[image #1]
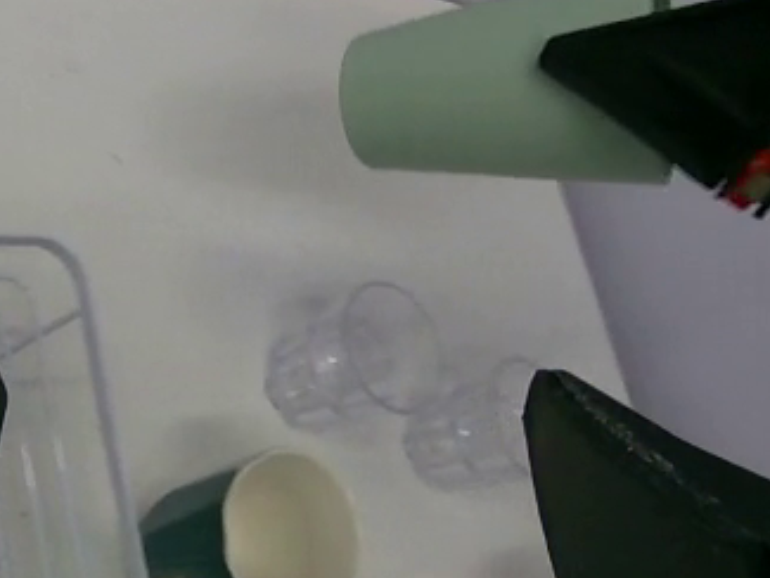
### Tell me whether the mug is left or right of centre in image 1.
left

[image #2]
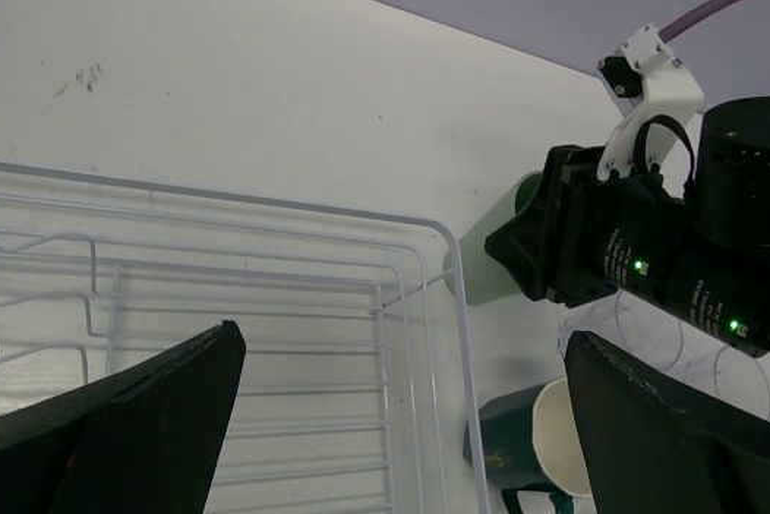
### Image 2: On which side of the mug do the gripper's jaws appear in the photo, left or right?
left

